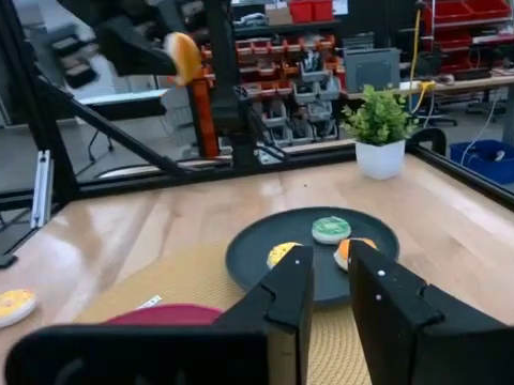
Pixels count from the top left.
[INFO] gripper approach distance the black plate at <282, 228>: 32 cm
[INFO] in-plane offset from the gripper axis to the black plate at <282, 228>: 3 cm left and 15 cm down
